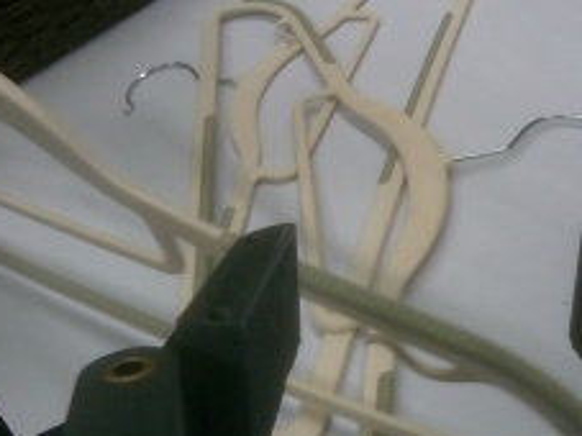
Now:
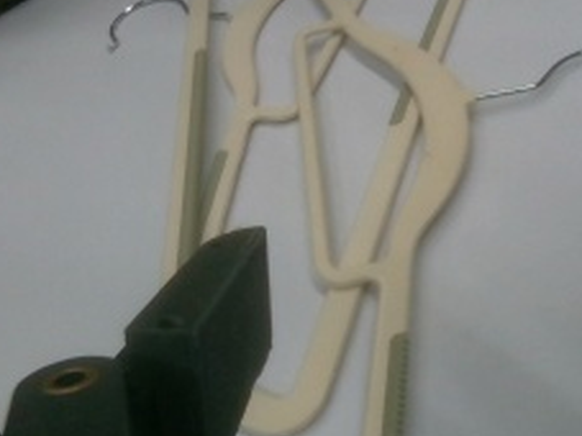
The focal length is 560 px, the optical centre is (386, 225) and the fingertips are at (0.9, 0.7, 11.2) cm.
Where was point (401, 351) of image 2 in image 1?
[388, 387]
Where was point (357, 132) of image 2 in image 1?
[349, 191]
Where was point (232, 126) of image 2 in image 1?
[238, 185]
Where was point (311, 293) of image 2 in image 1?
[310, 336]
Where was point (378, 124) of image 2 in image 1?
[368, 183]
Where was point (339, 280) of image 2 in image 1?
[334, 325]
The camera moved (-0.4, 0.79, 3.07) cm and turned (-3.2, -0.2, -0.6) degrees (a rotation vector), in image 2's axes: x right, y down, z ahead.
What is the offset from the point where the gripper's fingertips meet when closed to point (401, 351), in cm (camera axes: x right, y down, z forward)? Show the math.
Same point in image 1: (388, 387)
Lens distortion: small
With the camera's turn undone = (388, 387) rotated by (3.2, 0.2, 0.6) degrees = (388, 354)
Parallax in x = 388 - 401 = -13 px
Pixels from centre = 388 - 386 = 2 px
Depth = (focal length × move right - pixels from centre × move ahead) / parallax = (560 × (-0.4) - 2 × 3.07) / (-13) = (-224 - 6.14) / (-13) = -230.14 / (-13) = 17.7 cm
Right of the camera = (x - centre x) × depth / focal length = (401 - 386) × 17.7 / 560 = 0.5 cm
Down from the camera = (y - centre y) × depth / focal length = (351 - 225) × 17.7 / 560 = 4.0 cm
Offset = (right, down, depth) - fingertips = (0.5, 4.0, 17.7) - (0.9, 0.7, 11.2) = (-0.4, 3.3, 6.5) cm
Would closing now pinch that exact spot? no
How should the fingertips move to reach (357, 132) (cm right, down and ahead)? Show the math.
Same point in image 1: (349, 191)
Lens distortion: small
With the camera's turn undone = (349, 191) rotated by (3.2, 0.2, 0.6) degrees = (351, 159)
Parallax in y = 159 - 132 = 27 px
Pixels from centre = 159 - 225 = -66 px
Depth = (focal length × move down - pixels from centre × move ahead) / parallax = (560 × 0.79 - (-66) × 3.07) / 27 = (442.4 - (-202.62)) / 27 = 645.02 / 27 = 23.9 cm
Right of the camera = (x - centre x) × depth / focal length = (357 - 386) × 23.9 / 560 = -1.2 cm
Down from the camera = (y - centre y) × depth / focal length = (132 - 225) × 23.9 / 560 = -4.0 cm
Offset = (right, down, depth) - fingertips = (-1.2, -4.0, 23.9) - (0.9, 0.7, 11.2) = (-2.1, -4.7, 12.7) cm
Would closing now pinch that exact spot? no
